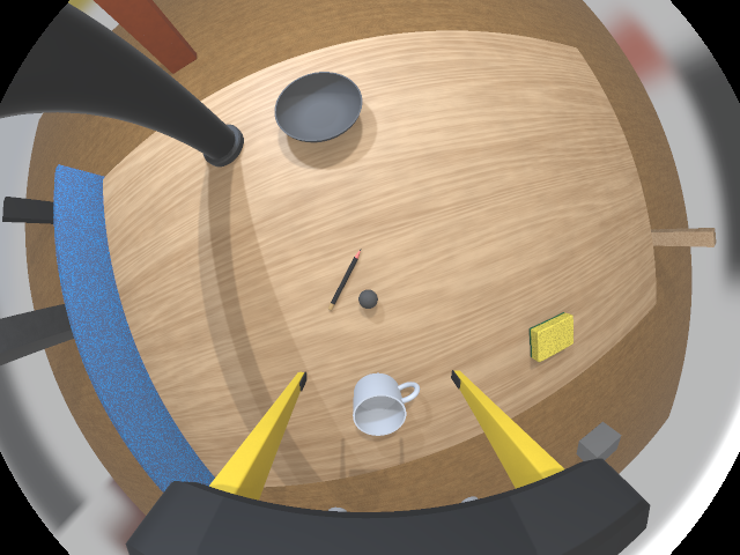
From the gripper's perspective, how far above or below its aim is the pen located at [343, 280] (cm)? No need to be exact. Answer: up: 3cm
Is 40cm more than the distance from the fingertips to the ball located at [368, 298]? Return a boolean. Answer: true
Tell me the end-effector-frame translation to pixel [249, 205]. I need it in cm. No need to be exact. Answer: left: 23cm, up: 17cm, forward: 29cm
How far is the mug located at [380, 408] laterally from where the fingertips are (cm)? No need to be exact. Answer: right: 2cm
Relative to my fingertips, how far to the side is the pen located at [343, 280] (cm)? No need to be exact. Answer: left: 5cm
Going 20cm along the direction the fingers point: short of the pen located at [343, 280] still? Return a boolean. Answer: true
